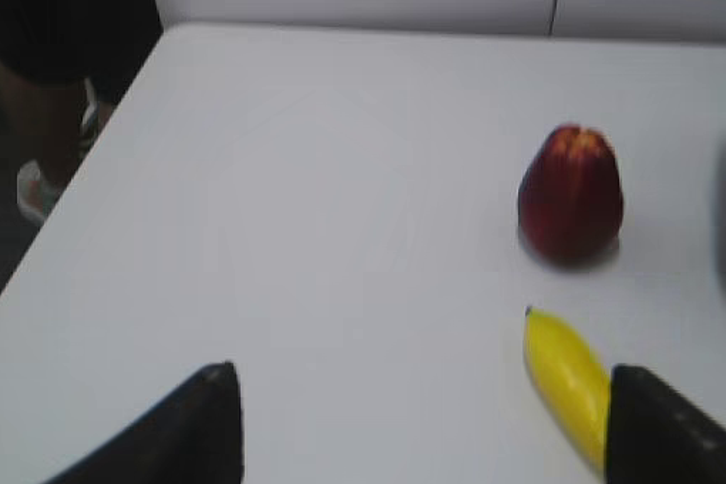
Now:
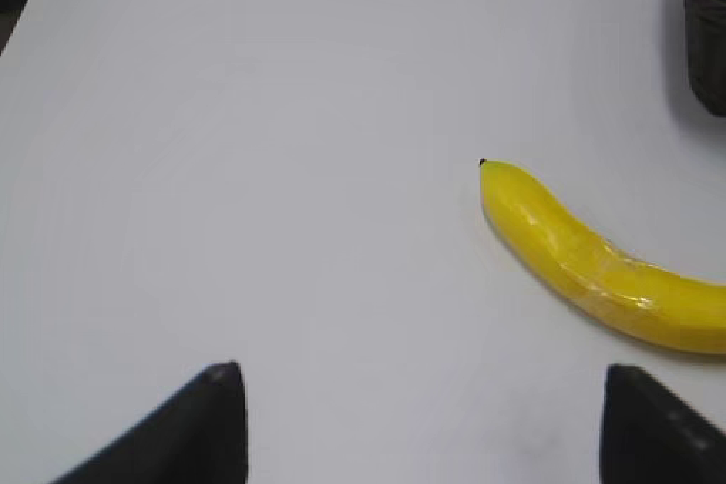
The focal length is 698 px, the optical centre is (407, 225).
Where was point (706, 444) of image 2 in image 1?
on the gripper
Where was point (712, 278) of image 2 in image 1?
out of view
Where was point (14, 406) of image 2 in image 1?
out of view
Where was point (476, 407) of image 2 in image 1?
out of view
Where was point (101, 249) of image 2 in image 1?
hidden
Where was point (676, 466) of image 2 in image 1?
on the gripper
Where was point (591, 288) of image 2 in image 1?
out of view
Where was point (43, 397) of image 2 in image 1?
out of view
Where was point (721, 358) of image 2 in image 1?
out of view
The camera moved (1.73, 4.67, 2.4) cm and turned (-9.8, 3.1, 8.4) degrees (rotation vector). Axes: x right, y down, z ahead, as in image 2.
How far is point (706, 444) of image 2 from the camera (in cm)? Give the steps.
In image 1: it moves with the camera, so can't triangulate
Depth by eye ≈ 9.0 cm
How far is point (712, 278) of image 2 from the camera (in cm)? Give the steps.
In image 1: out of view, so can't triangulate
Depth by eye ≈ 38.9 cm
